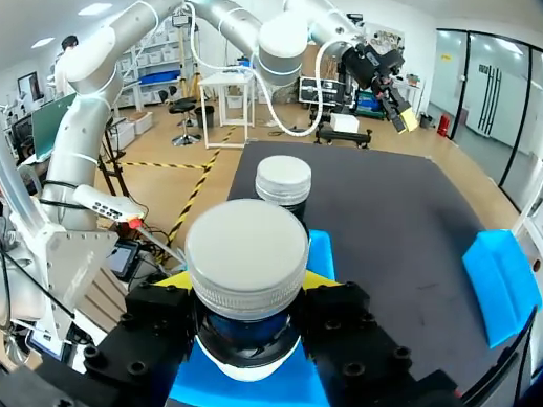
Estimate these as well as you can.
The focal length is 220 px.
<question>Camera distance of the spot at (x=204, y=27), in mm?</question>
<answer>2977 mm.</answer>
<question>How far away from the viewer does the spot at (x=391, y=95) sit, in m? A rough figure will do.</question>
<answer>I'd estimate 0.31 m.</answer>
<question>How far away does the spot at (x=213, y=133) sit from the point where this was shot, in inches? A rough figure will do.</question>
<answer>102 in from the camera.</answer>
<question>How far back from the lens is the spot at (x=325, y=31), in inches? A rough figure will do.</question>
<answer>Maybe 13 in.</answer>
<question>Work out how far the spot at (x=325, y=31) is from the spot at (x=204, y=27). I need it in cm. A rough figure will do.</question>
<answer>Estimated: 413 cm.</answer>
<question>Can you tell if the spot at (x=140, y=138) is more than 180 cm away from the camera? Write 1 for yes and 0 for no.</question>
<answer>1</answer>
